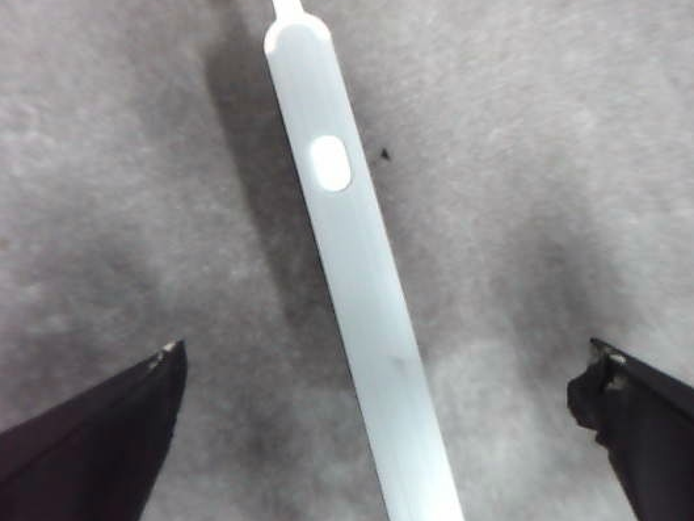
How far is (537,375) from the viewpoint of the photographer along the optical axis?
0.549ft

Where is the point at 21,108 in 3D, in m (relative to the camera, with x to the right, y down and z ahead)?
(-0.096, -0.045, 0.183)

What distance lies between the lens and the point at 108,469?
10.4cm

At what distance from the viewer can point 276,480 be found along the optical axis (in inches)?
6.40

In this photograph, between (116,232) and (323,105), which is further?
(116,232)

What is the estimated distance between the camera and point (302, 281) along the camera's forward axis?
0.567ft

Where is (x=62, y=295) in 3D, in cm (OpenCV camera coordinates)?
(-7.8, 1.0, 17.2)

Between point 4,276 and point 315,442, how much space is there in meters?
0.098

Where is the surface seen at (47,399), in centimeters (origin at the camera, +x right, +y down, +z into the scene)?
(-7.9, 3.7, 16.6)

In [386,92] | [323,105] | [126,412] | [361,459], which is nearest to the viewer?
[126,412]

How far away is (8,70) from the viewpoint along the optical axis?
0.185 m

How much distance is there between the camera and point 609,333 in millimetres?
170

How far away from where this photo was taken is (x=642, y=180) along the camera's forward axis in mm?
180

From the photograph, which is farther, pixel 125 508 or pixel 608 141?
pixel 608 141

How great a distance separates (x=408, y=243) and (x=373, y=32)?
2.77 inches

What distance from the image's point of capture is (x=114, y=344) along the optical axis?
16.9 centimetres

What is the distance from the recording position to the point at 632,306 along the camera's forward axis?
0.172 meters

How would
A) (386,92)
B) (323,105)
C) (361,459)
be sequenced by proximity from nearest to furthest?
(323,105), (361,459), (386,92)

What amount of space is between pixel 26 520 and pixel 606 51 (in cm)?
19.5

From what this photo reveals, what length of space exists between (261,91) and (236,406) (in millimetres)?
94

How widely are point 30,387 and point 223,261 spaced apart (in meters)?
0.060

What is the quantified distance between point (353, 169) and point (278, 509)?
9.2cm

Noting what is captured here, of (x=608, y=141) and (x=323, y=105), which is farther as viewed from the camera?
(x=608, y=141)
